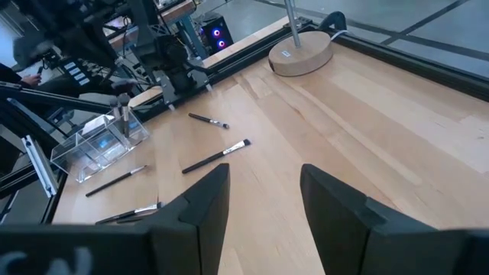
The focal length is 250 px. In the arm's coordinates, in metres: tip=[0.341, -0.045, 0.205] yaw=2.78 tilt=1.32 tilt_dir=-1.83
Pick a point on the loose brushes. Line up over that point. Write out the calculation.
Loose brushes: at (216, 156)
Where the gripper would land: below the picture
Gap right in the picture ≈ -0.132 m
Gap up in the picture ≈ 0.260 m
Picture right, in the arm's axes = (cos(yaw), sin(yaw)) = (cos(2.78), sin(2.78)) = (-0.935, 0.354)
Picture up, in the arm's axes = (-sin(yaw), cos(yaw)) = (-0.354, -0.935)
Move = gap right · picture right + gap up · picture up = -0.132 · (-0.935, 0.354) + 0.260 · (-0.354, -0.935) = (0.031, -0.290) m
Target = tip + move = (0.341, -0.045) + (0.031, -0.290) = (0.372, -0.335) m
Length of the move = √(0.031² + (-0.290)²) = 0.292 m
Lined up to begin with (within 0.02 m)? 0.292 ≥ 0.02, so no
